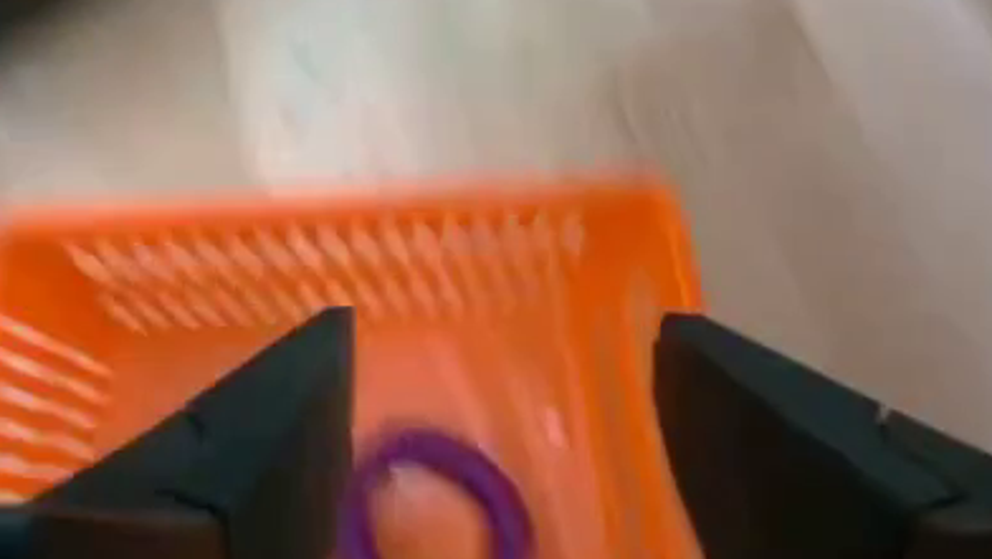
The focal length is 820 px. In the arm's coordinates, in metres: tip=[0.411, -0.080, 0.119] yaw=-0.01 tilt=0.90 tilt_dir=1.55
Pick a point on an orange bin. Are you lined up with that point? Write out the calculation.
Orange bin: at (509, 284)
Going straight down, the gripper lands at: (460, 500)
Gap right in the picture ≈ 0.013 m
Gap up in the picture ≈ 0.053 m
Picture right, in the arm's axes = (cos(yaw), sin(yaw)) = (cos(-0.01), sin(-0.01)) = (1.000, -0.010)
Picture up, in the arm's axes = (-sin(yaw), cos(yaw)) = (0.010, 1.000)
Move = gap right × picture right + gap up × picture up = 0.013 × (1.000, -0.010) + 0.053 × (0.010, 1.000) = (0.014, 0.053) m
New position = tip + move = (0.411, -0.080) + (0.014, 0.053) = (0.425, -0.027) m
Length of the move = √(0.014² + 0.053²) = 0.055 m
Lined up (within 0.02 m)? 0.055 ≥ 0.02, so no
